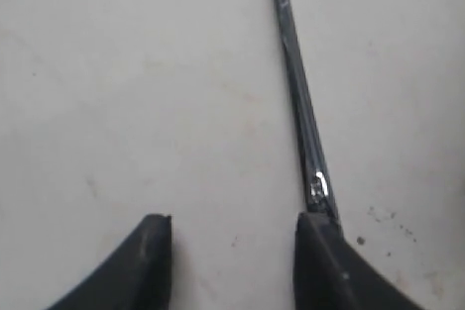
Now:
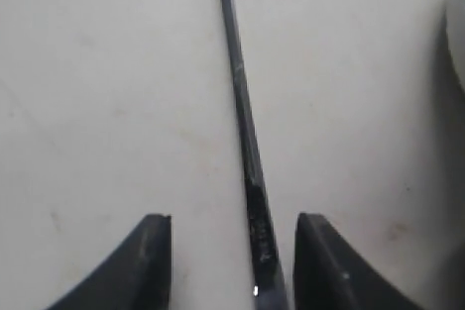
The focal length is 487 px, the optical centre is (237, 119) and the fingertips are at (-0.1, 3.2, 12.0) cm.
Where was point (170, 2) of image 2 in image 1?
out of view
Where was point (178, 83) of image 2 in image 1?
[216, 27]
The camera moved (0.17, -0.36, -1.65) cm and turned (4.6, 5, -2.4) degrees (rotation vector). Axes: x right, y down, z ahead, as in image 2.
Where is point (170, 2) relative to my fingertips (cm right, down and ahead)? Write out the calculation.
Match in image 1: out of view, so can't triangulate
Depth by eye ≈ 14.4 cm
Right of the camera = (x − centre x) × depth / focal length = (170 − 237) × 14.4 / 487 = -2.0 cm
Down from the camera = (y − centre y) × depth / focal length = (2 − 119) × 14.4 / 487 = -3.5 cm
Offset = (right, down, depth) − fingertips = (-2.0, -3.5, 14.4) − (-0.1, 3.2, 12.0) = (-1.9, -6.7, 2.4) cm
Between the fingers? no
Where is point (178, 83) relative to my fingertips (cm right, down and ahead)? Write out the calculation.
Match in image 1: (216, 27)
Lens distortion: small
Without the rotation = (216, 27) rotated by (-4.6, -5, 2.4) degrees = (177, 65)
Parallax in y = 65 − 83 = -18 px
Pixels from centre = 65 − 119 = -54 px
Depth = (focal length × move down − pixels from centre × move ahead) / parallax = (487 × (-0.36) − (-54) × (-1.65)) / (-18) = (-175.32 − 89.1) / (-18) = -264.42 / (-18) = 14.7 cm
Right of the camera = (x − centre x) × depth / focal length = (178 − 237) × 14.7 / 487 = -1.8 cm
Down from the camera = (y − centre y) × depth / focal length = (83 − 119) × 14.7 / 487 = -1.1 cm
Offset = (right, down, depth) − fingertips = (-1.8, -1.1, 14.7) − (-0.1, 3.2, 12.0) = (-1.7, -4.3, 2.7) cm
Between the fingers? no
